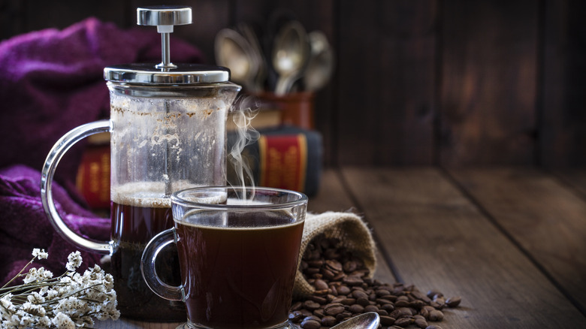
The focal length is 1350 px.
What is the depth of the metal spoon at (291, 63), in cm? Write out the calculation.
Edge pixels: (289, 21), (289, 92)
Real size across the line of sight ≈ 7.3 cm
Size in the image = 92 − 21 = 71 px
Distance from the camera = focal length × real size ÷ size in the image = 1350 × 7.3 ÷ 71 = 138.8 cm
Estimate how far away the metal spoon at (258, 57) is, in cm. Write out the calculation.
Edge pixels: (246, 23), (263, 91)
Real size across the line of sight ≈ 7.2 cm
Size in the image = √((263 − 246)² + (91 − 23)²) = 70 px
Distance from the camera = focal length × real size ÷ size in the image = 1350 × 7.2 ÷ 70 = 138.9 cm
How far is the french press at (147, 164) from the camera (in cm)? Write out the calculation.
Edge pixels: (191, 7), (111, 270)
Real size across the line of sight ≈ 16.4 cm
Size in the image = √((191 − 111)² + (270 − 7)²) = 275 px
Distance from the camera = focal length × real size ÷ size in the image = 1350 × 16.4 ÷ 275 = 80.5 cm
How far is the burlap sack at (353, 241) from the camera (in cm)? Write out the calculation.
Edge pixels: (308, 212), (307, 296)
Real size across the line of sight ≈ 5.7 cm
Size in the image = √((308 − 307)² + (296 − 212)²) = 84 px
Distance from the camera = focal length × real size ÷ size in the image = 1350 × 5.7 ÷ 84 = 91.6 cm
